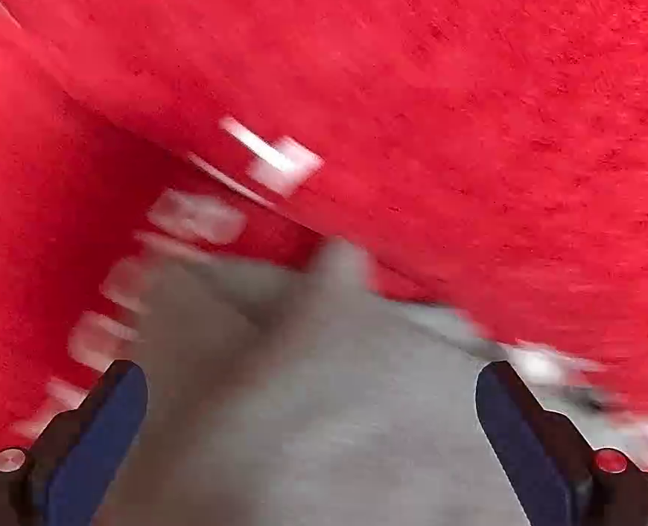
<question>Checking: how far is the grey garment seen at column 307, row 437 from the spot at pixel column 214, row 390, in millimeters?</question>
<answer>Close to 40 mm.</answer>
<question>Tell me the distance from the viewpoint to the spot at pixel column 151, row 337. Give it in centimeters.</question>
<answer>Maybe 17.9 cm.</answer>
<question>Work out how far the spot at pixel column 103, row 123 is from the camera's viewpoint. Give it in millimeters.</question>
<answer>Looks like 209 mm.</answer>
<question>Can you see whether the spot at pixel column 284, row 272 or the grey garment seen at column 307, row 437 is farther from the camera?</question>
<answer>The spot at pixel column 284, row 272, by depth.</answer>
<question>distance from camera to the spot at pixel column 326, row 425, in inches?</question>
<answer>Looks like 7.0 in.</answer>
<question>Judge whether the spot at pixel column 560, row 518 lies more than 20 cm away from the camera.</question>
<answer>No</answer>
